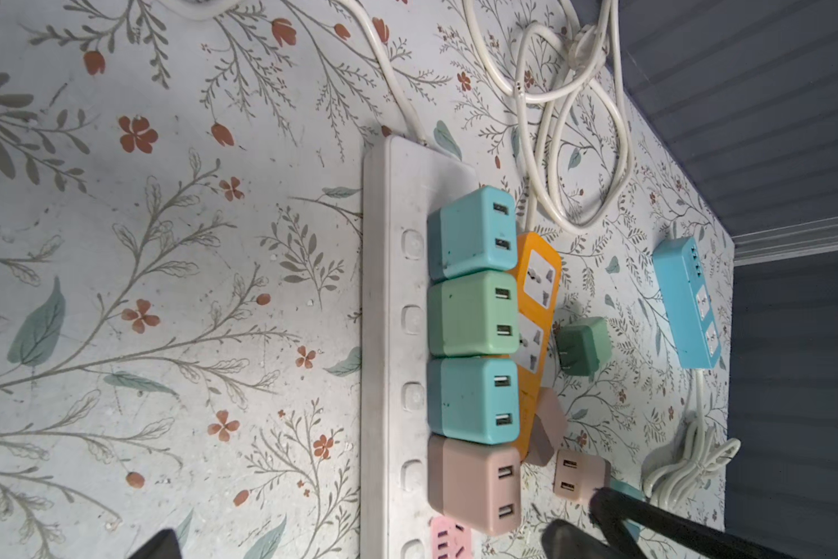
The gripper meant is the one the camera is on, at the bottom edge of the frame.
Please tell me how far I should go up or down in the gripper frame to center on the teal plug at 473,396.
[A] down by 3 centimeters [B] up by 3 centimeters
A
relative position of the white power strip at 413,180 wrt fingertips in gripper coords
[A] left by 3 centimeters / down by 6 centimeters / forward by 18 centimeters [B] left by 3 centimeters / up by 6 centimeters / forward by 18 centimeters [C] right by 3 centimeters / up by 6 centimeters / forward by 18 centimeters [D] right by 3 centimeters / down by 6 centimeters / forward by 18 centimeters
C
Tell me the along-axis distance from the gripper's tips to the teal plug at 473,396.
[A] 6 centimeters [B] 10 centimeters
B
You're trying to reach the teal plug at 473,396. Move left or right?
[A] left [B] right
B
